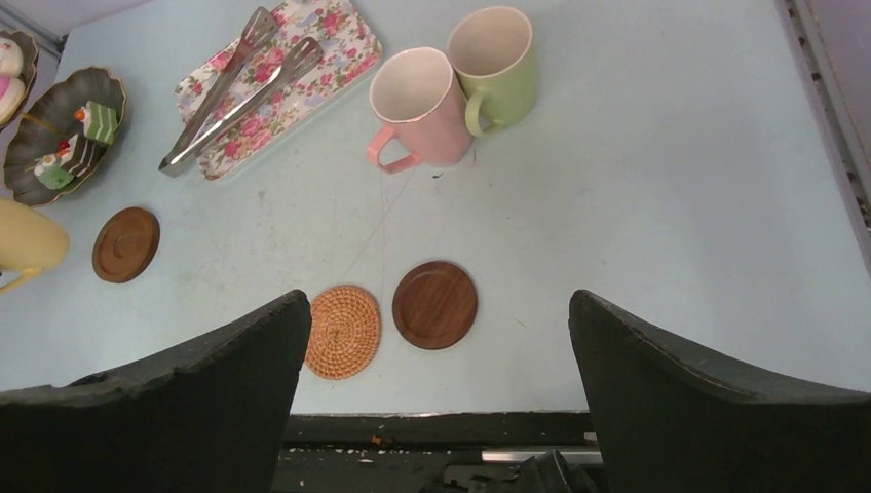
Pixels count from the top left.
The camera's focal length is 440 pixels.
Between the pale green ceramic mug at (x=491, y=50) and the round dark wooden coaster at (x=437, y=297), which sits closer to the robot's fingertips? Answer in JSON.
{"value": "round dark wooden coaster"}
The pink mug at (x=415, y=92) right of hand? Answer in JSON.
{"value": false}
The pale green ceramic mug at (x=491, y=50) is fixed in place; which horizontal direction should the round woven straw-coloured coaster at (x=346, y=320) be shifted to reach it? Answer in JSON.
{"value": "right"}
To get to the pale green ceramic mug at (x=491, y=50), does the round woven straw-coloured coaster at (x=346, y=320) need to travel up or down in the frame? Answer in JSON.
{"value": "up"}
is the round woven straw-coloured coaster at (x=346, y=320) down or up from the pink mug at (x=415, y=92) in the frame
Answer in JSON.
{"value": "down"}
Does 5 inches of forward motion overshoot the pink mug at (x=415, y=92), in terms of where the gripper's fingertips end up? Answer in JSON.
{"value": false}
